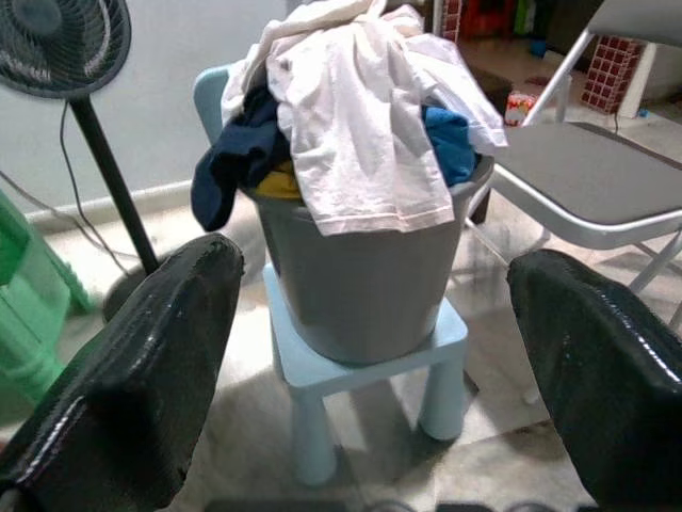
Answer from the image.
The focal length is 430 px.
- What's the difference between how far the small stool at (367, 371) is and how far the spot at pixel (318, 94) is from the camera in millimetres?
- 213 mm.
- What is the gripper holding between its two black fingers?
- Nothing, it is empty
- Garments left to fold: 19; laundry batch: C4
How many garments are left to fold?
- 19 garments
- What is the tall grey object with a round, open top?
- A bin full of clothes
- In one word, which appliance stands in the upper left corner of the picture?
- Fan
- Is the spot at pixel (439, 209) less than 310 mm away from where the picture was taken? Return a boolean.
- False
